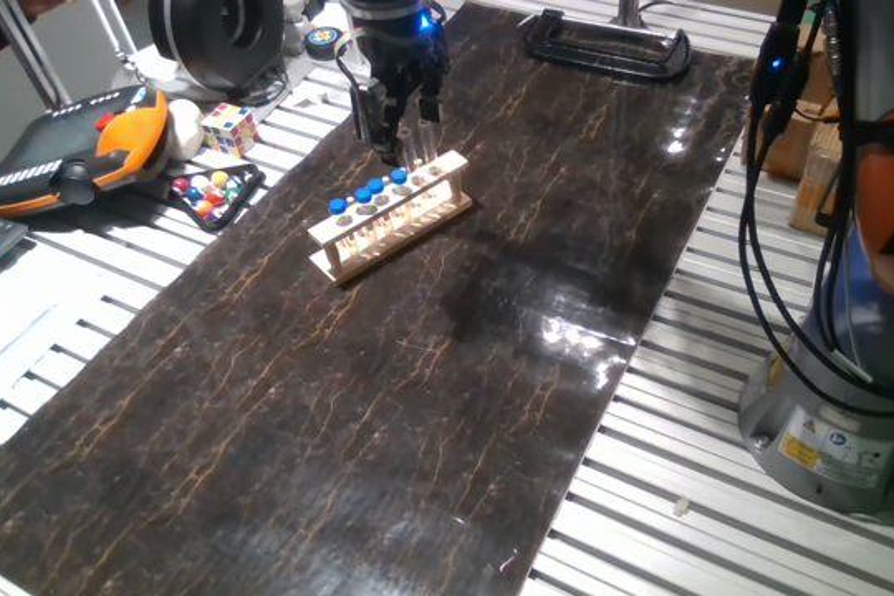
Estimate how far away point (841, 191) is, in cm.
52.8
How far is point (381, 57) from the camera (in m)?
0.723
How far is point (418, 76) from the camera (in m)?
0.787
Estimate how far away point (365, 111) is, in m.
0.737
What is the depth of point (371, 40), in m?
0.713
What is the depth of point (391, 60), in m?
0.724
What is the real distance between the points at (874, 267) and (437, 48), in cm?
50.0
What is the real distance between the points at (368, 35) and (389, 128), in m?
0.094
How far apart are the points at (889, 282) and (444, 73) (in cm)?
51.5
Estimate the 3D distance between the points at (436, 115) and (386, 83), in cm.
12.0
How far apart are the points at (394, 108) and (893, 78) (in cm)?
46.1
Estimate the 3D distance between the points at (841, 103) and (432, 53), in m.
0.452
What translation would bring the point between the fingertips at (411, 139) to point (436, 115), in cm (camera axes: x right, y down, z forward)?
2.6, -3.1, 1.7
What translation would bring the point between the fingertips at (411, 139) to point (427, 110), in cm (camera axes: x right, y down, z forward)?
1.6, -3.7, 1.8
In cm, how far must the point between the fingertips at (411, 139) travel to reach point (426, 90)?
5.7
